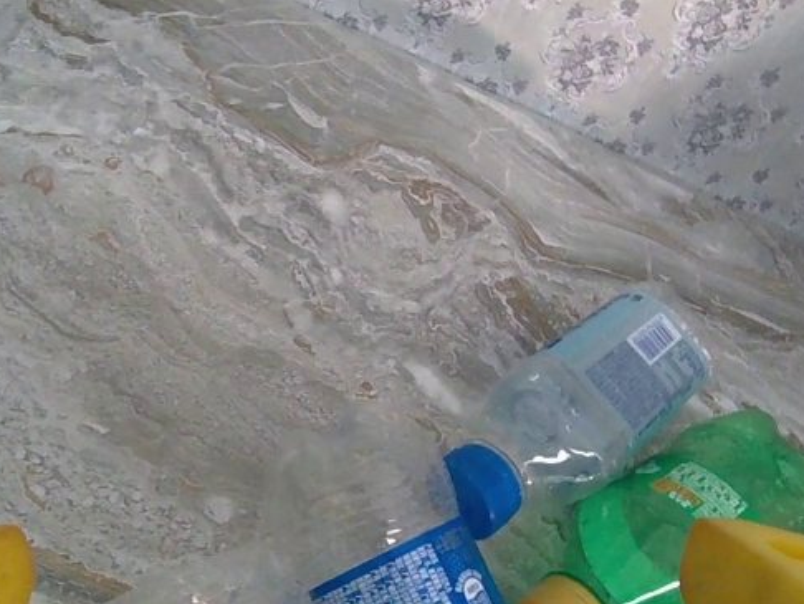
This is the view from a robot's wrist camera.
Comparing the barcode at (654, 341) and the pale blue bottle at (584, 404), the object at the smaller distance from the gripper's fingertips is the pale blue bottle.
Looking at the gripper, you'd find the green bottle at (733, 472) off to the right in this shot.
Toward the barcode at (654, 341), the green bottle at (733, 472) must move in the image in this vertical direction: up.
